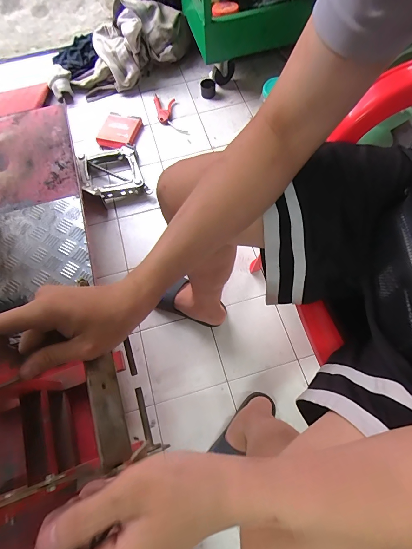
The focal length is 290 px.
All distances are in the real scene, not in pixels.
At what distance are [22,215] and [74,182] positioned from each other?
159mm

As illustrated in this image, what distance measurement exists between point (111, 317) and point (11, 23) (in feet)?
5.921

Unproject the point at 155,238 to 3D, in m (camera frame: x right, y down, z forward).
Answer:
(-0.177, -0.127, 1.020)

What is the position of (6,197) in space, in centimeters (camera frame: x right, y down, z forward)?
(-53.6, -20.8, 78.5)

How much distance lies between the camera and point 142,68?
3.766 ft

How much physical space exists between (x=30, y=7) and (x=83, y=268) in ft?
4.852

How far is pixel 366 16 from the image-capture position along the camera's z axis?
21.1 cm

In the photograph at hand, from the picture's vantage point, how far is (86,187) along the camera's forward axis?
934 mm

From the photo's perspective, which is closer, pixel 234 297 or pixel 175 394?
pixel 175 394

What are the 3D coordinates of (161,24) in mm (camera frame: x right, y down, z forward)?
(-169, -952, 1106)

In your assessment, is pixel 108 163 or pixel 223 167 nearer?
pixel 223 167

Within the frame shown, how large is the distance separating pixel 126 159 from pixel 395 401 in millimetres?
1026

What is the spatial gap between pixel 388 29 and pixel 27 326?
359mm

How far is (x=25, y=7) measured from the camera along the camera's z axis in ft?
4.456

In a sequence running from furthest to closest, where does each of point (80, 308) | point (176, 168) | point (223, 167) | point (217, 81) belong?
point (217, 81) > point (176, 168) > point (223, 167) > point (80, 308)

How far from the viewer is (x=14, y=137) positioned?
87.7cm

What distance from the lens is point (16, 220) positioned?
2.494 feet

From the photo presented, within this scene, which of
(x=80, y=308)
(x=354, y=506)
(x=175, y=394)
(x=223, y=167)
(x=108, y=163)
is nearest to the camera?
(x=354, y=506)

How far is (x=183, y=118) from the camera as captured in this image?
1.126 m

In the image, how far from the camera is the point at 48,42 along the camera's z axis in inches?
52.04

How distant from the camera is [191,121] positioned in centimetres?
112.5

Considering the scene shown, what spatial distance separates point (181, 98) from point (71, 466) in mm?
1245

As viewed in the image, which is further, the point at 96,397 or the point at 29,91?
the point at 29,91
